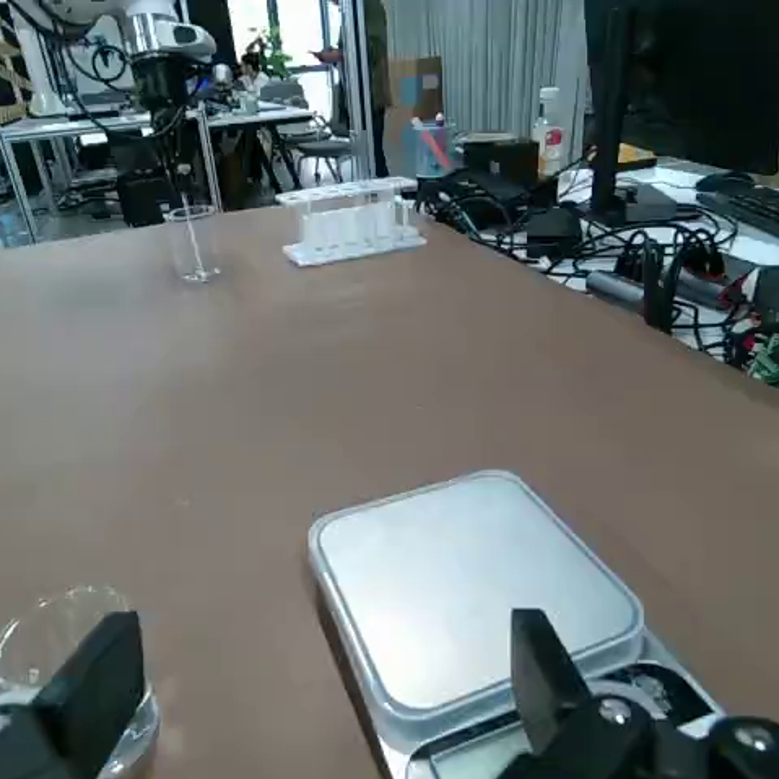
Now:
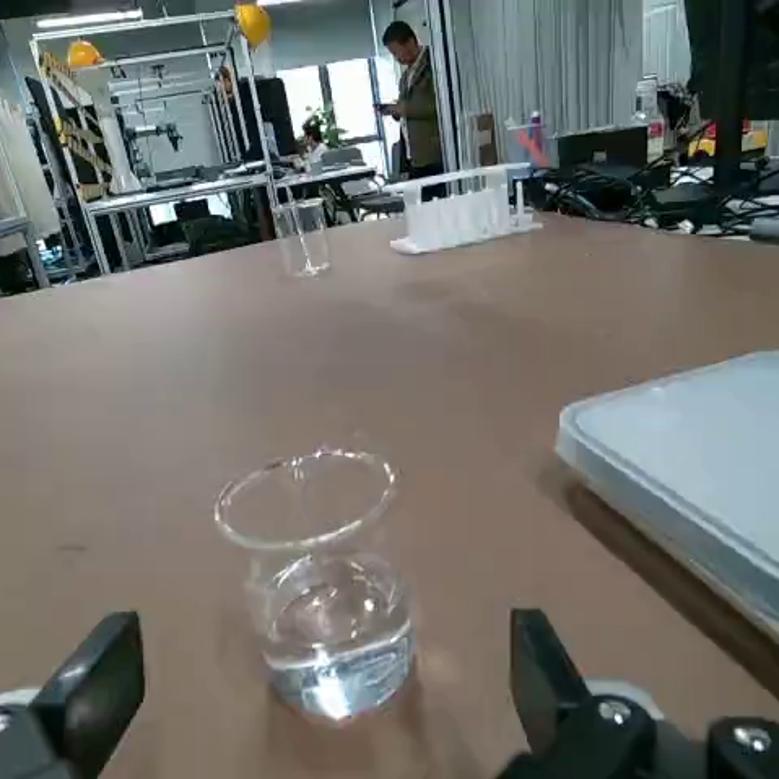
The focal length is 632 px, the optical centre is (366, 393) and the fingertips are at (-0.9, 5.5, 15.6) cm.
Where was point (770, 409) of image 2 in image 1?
[458, 537]
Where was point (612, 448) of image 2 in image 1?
[332, 567]
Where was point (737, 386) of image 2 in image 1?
[448, 509]
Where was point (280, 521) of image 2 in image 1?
[43, 656]
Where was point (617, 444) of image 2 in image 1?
[337, 563]
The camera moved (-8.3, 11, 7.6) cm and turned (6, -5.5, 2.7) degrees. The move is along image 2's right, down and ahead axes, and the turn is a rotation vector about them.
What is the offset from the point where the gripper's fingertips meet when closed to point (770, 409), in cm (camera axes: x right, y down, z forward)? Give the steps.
Same point in image 1: (458, 537)
Lens distortion: small
Corrected for the turn = (458, 537) rotated by (-6, 5.5, -2.7) degrees = (534, 606)
Parallax in x = 534 - 770 = -236 px
Pixels from centre = 534 - 366 = 168 px
Depth = (focal length * move right - pixels from centre * move ahead) / parallax = (632 * (-8.3) - 168 * 7.6) / (-236) = (-5245.6 - 1276.8) / (-236) = -6522.4 / (-236) = 27.6 cm
Right of the camera ~ 17.8 cm
Down from the camera ~ 0.7 cm
From the fingertips = (right, down, depth) - fingertips = (17.8, 0.7, 27.6) - (-0.9, 5.5, 15.6) = (18.7, -4.8, 12.0) cm
Between the fingers? no
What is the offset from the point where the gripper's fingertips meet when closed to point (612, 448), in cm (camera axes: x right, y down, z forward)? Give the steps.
Same point in image 1: (332, 567)
Lens distortion: small
Corrected for the turn = (332, 567) rotated by (-6, 5.5, -2.7) degrees = (403, 641)
Parallax in x = 403 - 612 = -209 px
Pixels from centre = 403 - 366 = 37 px
Depth = (focal length * move right - pixels from centre * move ahead) / parallax = (632 * (-8.3) - 37 * 7.6) / (-209) = (-5245.6 - 281.2) / (-209) = -5526.8 / (-209) = 26.4 cm
Right of the camera = (x - centre x) * depth / focal length = (612 - 366) * 26.4 / 632 = 10.3 cm
Down from the camera = (y - centre y) * depth / focal length = (448 - 393) * 26.4 / 632 = 2.3 cm
From the fingertips = (right, down, depth) - fingertips = (10.3, 2.3, 26.4) - (-0.9, 5.5, 15.6) = (11.2, -3.2, 10.8) cm
Between the fingers? no
